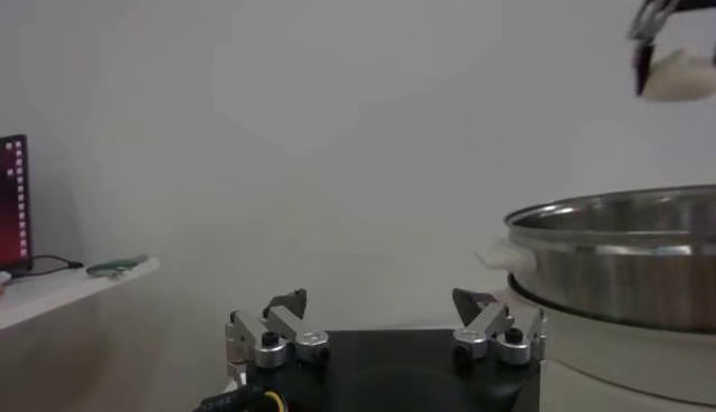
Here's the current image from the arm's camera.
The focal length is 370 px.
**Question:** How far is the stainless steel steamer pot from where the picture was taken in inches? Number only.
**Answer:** 10.3

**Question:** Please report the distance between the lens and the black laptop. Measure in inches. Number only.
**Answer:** 26.2

